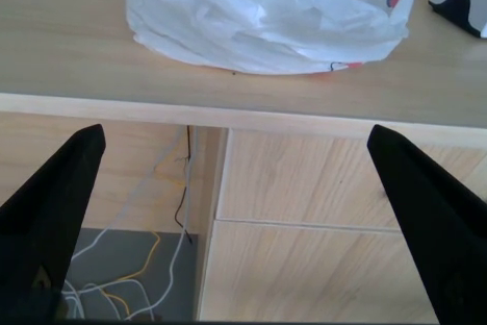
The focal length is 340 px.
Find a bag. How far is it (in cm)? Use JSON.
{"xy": [266, 7], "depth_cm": 22.7}
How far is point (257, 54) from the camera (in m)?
0.268
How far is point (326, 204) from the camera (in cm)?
35.4
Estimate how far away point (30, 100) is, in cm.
26.8
